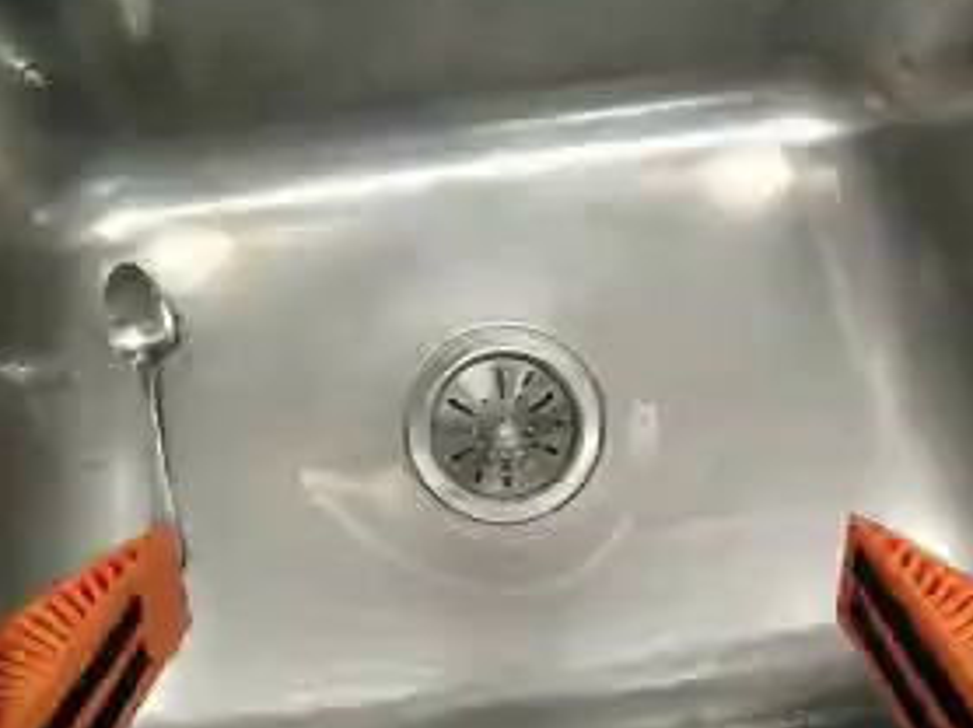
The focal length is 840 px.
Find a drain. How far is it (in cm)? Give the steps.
Pixel: (509, 411)
Edge pixels: (504, 327), (504, 523)
Apparent size = 523 - 327 = 196 px
Physical size ≈ 11.4 cm
Distance = focal length · physical size / apparent size = 840 · 11.4 / 196 = 48.9 cm
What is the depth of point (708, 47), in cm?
47.9
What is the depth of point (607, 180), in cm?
52.0
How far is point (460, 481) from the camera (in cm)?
47.6
